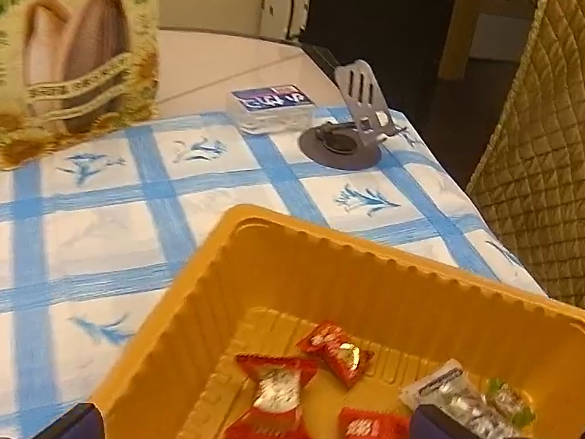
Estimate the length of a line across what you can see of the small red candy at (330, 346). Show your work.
True size ≈ 4.4 cm
Edge pixels: (311, 331), (363, 372)
Size in the image = √((363 − 311)² + (372 − 331)²) = 66 px
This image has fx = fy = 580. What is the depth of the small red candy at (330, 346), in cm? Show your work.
Depth = focal length × true size / size in the image = 580 × 4.4 / 66 = 38.7 cm
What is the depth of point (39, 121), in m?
0.511
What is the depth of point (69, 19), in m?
0.466
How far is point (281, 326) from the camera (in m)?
0.402
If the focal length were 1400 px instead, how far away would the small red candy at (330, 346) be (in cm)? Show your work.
Depth = focal length × true size / size in the image = 1400 × 4.4 / 66 = 93.3 cm
